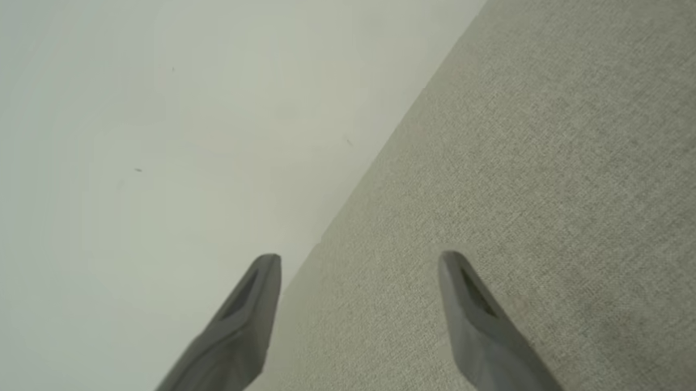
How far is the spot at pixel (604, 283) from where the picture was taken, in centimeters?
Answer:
14.4 centimeters
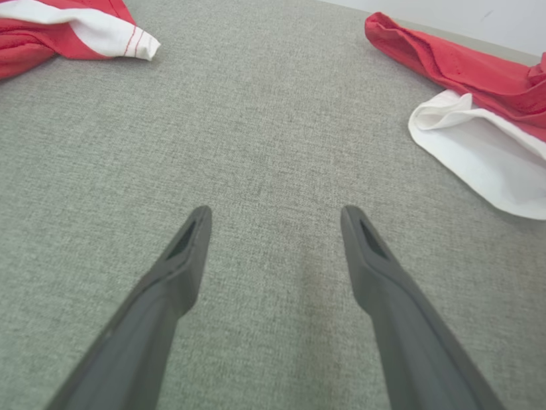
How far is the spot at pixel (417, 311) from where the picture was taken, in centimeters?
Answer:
7.0 centimeters
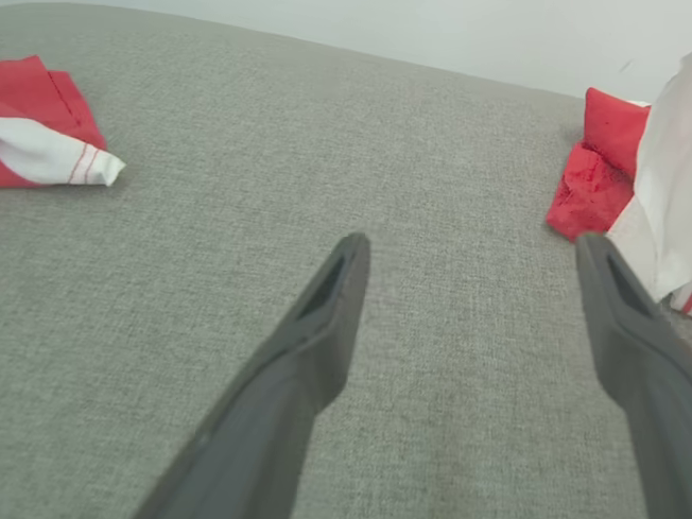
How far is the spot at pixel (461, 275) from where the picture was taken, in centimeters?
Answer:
23.4 centimeters
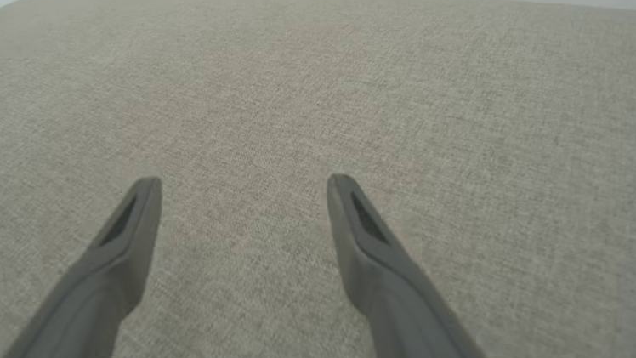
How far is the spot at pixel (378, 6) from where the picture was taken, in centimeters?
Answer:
27.2 centimeters
